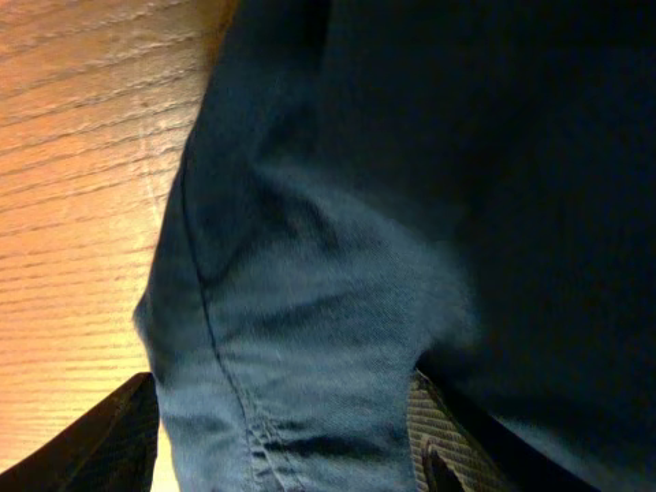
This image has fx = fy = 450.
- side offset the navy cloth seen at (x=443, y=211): 2.6 cm to the right
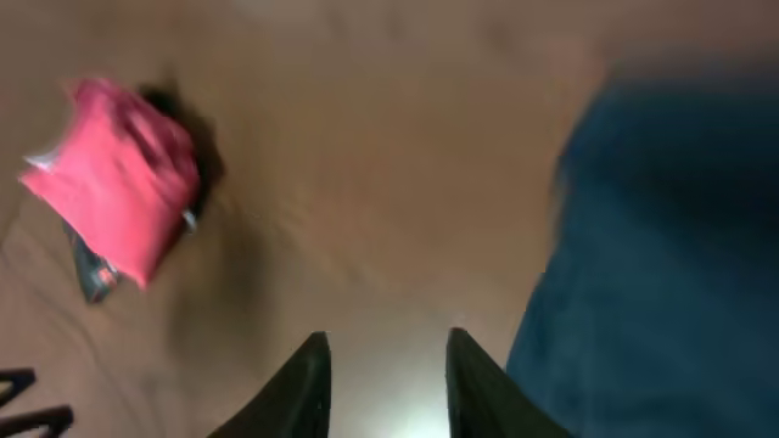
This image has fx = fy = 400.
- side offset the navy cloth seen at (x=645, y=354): 15.9 cm to the right
